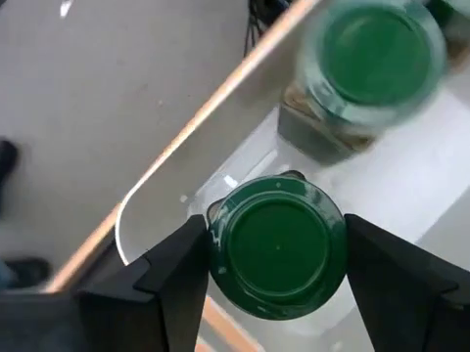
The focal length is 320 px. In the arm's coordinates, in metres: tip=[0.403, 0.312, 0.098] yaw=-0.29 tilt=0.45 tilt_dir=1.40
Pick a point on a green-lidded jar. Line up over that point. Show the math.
Green-lidded jar: at (273, 247)
Where the gripper would land: (273, 234)
Error right in the image: about 0.000 m
Error up in the image: about -0.002 m
Image right, in the arm's axes = (cos(yaw), sin(yaw)) = (cos(-0.29), sin(-0.29)) = (0.958, -0.286)
Image up, in the arm's axes = (-sin(yaw), cos(yaw)) = (0.286, 0.958)
Move = error right * image right + error up * image up = 0.000 * (0.958, -0.286) + (-0.002) * (0.286, 0.958) = (-0.001, -0.002) m
Target = tip + move = (0.403, 0.312) + (-0.001, -0.002) = (0.402, 0.310) m
Length of the move = sqrt((-0.001)^2 + (-0.002)^2) = 0.002 m
Already lined up (within 0.02 m)? 0.002 < 0.02, so yes
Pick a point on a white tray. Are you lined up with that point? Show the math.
White tray: at (457, 157)
Where the gripper would land: (273, 234)
Error right in the image: about 0.116 m
Error up in the image: about 0.040 m
Image right, in the arm's axes = (cos(yaw), sin(yaw)) = (cos(-0.29), sin(-0.29)) = (0.958, -0.286)
Image up, in the arm's axes = (-sin(yaw), cos(yaw)) = (0.286, 0.958)
Move = error right * image right + error up * image up = 0.116 * (0.958, -0.286) + 0.040 * (0.286, 0.958) = (0.123, 0.005) m
Target = tip + move = (0.403, 0.312) + (0.123, 0.005) = (0.526, 0.317) m
Length of the move = sqrt(0.123^2 + 0.005^2) = 0.123 m
Lined up (within 0.02 m)? 0.123 >= 0.02, so no
